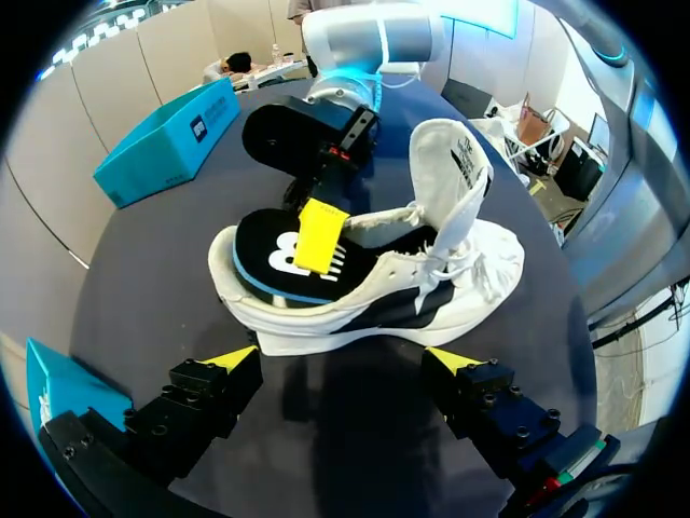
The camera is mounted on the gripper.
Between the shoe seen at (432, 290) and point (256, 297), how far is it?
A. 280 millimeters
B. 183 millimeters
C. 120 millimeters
C.

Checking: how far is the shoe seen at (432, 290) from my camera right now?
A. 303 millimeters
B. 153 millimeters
B.

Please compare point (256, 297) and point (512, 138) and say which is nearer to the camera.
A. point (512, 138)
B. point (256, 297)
B.

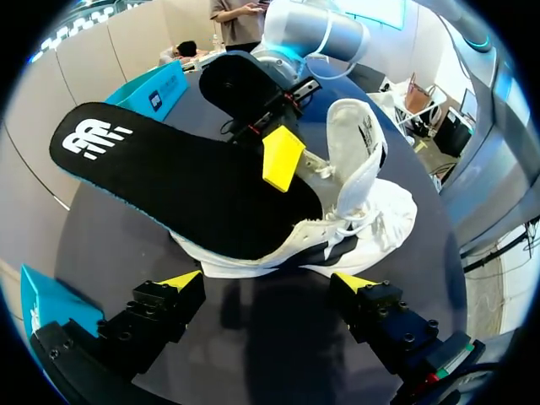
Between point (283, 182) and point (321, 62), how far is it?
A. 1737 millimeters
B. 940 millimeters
B.

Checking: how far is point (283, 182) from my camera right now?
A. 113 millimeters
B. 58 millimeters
A.

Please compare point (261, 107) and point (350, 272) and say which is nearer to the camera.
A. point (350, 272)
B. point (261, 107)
B.

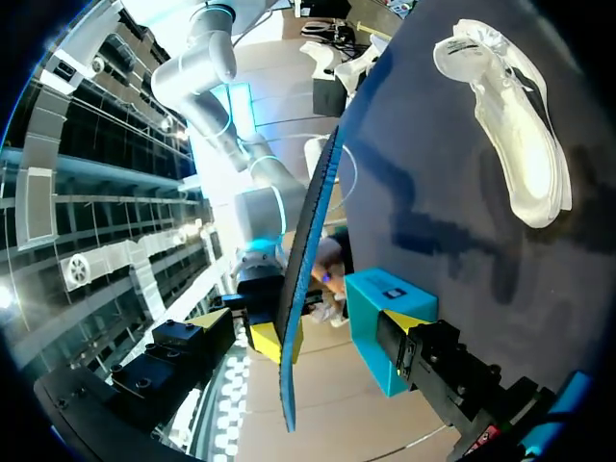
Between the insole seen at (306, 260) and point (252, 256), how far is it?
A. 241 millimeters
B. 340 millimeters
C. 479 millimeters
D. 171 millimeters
A.

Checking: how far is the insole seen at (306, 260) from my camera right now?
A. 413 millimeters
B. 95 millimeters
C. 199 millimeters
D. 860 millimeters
B.

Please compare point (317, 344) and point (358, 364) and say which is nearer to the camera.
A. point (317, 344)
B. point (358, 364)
B.

